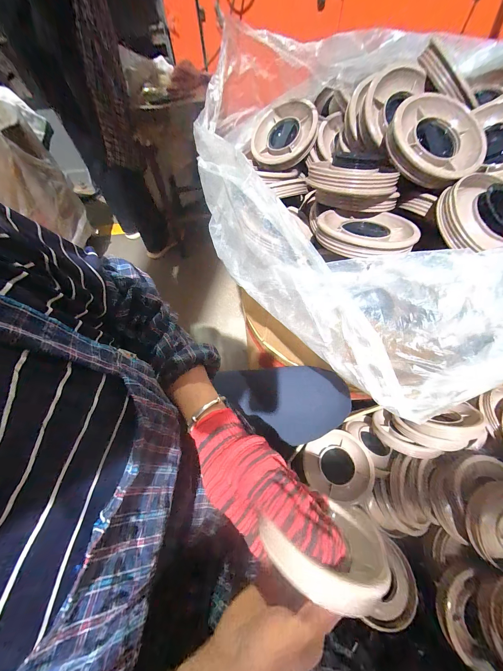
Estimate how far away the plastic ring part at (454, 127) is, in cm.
29.9
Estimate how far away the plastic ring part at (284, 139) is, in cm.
42.9
